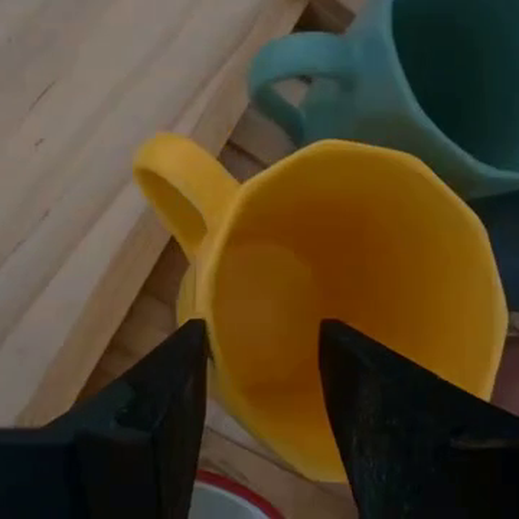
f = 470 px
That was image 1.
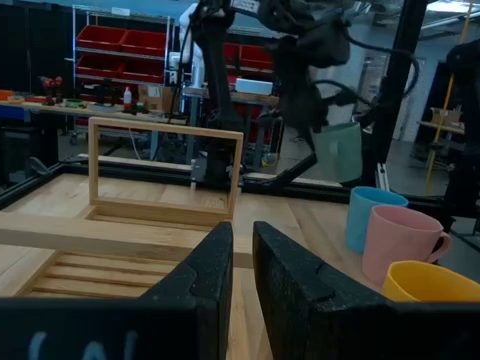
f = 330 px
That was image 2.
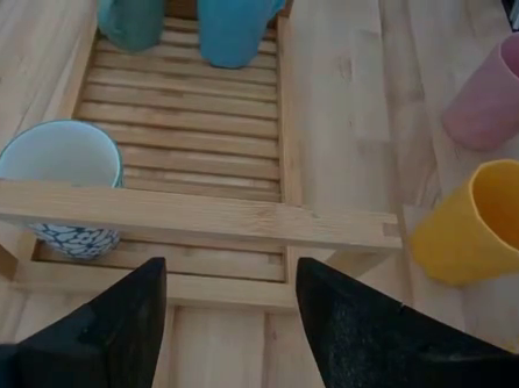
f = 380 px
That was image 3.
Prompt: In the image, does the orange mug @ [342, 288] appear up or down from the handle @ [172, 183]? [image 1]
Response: down

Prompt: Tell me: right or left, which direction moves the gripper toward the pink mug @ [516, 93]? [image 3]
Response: right

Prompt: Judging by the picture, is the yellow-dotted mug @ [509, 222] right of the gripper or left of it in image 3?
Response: right

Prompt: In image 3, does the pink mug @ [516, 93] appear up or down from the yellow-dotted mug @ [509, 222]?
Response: up

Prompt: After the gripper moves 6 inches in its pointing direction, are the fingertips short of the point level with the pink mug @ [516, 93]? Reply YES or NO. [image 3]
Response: YES.

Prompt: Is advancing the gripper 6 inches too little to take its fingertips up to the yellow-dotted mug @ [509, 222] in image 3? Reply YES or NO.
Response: YES.

